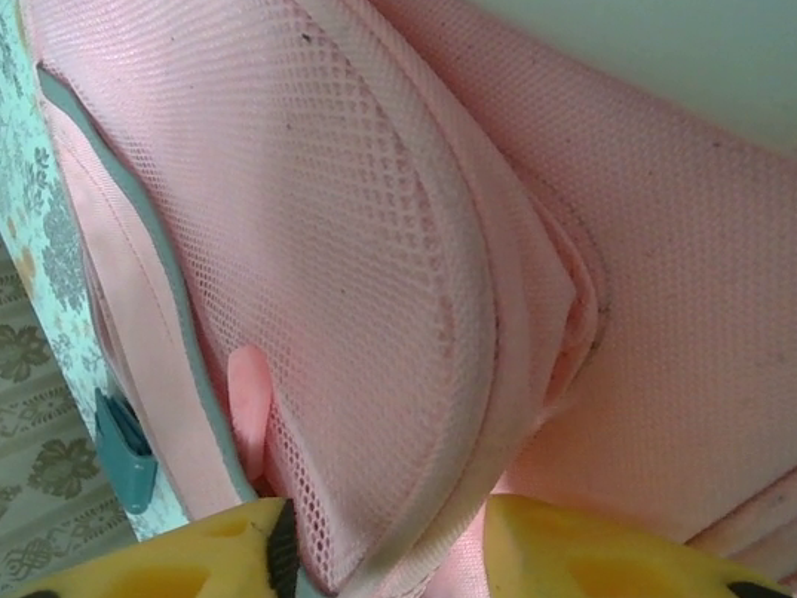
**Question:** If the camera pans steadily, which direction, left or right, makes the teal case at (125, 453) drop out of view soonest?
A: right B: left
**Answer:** A

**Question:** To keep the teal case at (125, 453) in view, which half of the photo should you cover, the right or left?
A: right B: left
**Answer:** A

